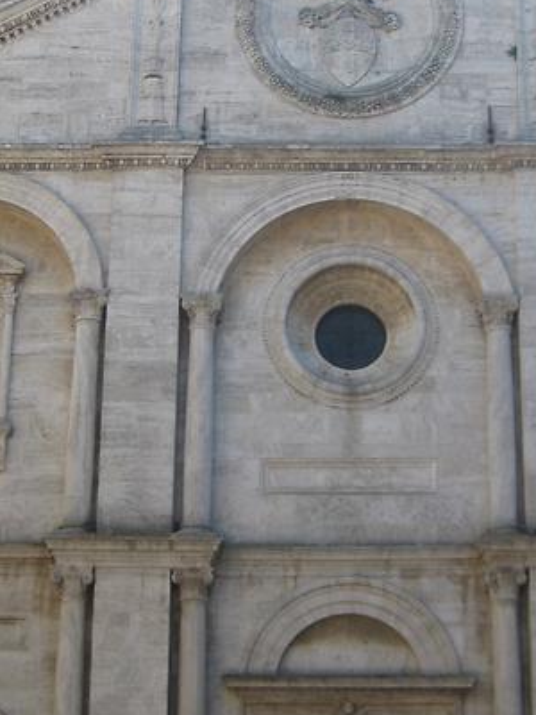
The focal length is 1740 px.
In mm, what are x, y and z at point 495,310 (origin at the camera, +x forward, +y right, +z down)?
(22418, 2946, -613)

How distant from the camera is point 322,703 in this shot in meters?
21.3

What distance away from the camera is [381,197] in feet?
75.5

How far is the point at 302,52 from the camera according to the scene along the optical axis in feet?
78.6

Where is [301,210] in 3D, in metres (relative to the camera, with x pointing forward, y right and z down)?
(23.12, 0.44, -1.96)

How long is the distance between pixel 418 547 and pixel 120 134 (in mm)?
6798

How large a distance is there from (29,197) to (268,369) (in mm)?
3928

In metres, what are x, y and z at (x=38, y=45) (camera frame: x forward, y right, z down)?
(24.00, -3.15, -4.29)

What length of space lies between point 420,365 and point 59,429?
4731mm

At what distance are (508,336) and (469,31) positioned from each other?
14.7ft

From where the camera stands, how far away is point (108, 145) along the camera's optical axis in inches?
908

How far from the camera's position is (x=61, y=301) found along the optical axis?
23.1m

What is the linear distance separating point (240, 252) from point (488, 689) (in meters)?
6.44

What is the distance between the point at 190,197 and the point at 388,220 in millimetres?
2678

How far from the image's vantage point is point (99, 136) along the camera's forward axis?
23.5 m

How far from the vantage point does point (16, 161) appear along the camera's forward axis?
23.3m

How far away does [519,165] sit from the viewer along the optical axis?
22952 mm

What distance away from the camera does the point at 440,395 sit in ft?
73.8
